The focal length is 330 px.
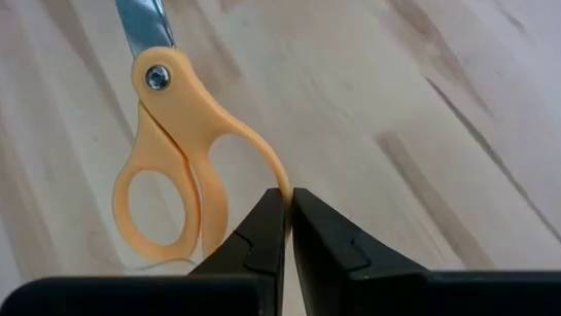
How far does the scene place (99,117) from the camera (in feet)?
0.778

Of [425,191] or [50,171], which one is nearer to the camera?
[425,191]

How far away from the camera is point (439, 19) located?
0.203 metres

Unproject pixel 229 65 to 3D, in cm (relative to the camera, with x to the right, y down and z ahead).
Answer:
(-3.5, -6.2, 22.4)

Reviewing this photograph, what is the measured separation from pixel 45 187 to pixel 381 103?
241 millimetres

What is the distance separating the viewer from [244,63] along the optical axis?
0.221m

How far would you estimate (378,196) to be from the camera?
0.196m

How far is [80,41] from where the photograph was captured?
0.251 m

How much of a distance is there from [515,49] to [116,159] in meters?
0.256

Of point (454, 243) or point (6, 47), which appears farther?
point (6, 47)

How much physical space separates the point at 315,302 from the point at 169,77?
0.247 feet

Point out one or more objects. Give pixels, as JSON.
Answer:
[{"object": "blades", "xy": [140, 8]}]

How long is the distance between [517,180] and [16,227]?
32.6 cm

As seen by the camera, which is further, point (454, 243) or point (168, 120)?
point (454, 243)

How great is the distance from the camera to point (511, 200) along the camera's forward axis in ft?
0.603

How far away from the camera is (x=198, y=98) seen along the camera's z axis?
4.01 inches

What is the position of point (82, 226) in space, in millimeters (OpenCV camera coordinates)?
(-138, 48, 227)

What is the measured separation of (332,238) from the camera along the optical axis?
7.5 centimetres
